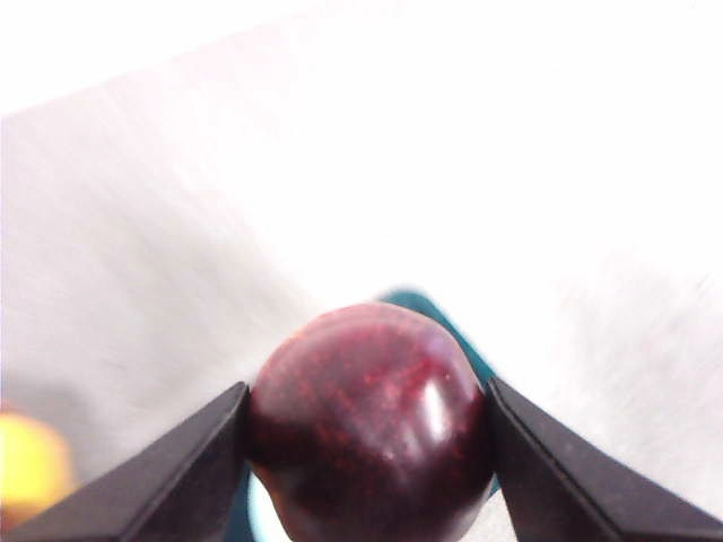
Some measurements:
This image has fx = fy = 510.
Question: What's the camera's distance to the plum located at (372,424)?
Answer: 98 mm.

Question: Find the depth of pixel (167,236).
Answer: 423 mm.

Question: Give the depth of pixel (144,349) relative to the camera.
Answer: 377 mm.

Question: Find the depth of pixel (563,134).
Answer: 543 mm.

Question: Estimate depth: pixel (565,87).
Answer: 577 mm.

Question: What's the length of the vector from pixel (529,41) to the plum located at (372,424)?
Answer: 618 mm.

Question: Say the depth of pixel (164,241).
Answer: 421 mm.

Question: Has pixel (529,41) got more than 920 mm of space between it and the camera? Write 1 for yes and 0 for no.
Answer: 0

